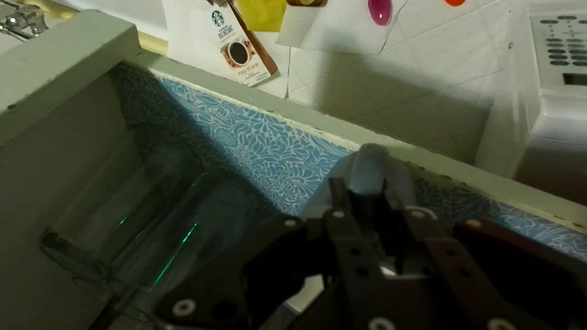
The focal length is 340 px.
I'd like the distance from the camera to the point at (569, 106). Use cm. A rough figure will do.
29 centimeters
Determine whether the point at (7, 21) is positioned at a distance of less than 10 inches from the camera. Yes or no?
no
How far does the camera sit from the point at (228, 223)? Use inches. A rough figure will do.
13 inches
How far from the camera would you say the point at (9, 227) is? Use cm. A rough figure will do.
25 centimeters
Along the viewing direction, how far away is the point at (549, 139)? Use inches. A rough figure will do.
12 inches
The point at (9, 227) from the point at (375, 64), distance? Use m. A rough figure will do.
0.55 meters
